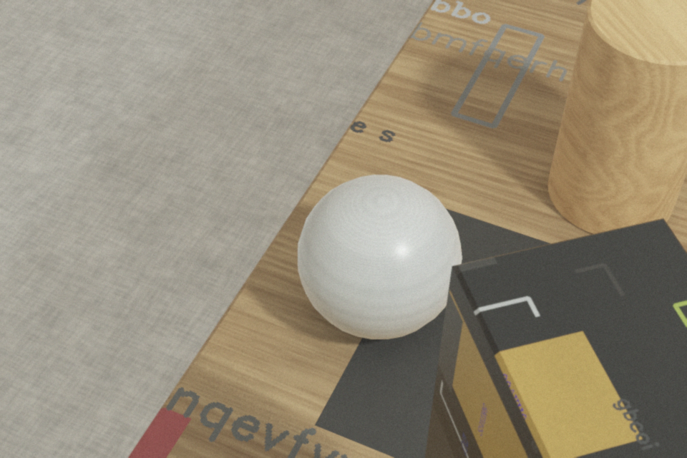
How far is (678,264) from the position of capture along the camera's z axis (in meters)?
0.181

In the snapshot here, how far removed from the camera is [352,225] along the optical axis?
0.337 metres

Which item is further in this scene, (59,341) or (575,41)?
(59,341)

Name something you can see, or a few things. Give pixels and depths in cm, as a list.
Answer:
- ball [378,256]: 33.4 cm

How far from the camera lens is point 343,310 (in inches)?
13.50

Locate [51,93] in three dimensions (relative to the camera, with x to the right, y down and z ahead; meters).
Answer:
(-0.445, -0.206, 1.590)

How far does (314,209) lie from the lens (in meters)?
0.355

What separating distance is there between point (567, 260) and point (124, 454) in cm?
107.0

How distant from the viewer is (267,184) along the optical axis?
4.814ft

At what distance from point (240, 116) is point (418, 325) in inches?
48.81

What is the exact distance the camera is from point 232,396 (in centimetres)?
35.7

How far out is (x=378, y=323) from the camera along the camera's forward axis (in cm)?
34.4

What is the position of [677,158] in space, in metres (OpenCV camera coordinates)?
(0.121, -0.025, 0.378)

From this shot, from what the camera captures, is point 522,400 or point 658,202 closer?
point 522,400

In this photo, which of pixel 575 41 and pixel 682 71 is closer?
pixel 682 71

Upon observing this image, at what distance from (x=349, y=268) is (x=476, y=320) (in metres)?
0.163

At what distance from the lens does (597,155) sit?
0.380 meters

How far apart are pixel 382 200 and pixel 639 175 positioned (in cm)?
10.3
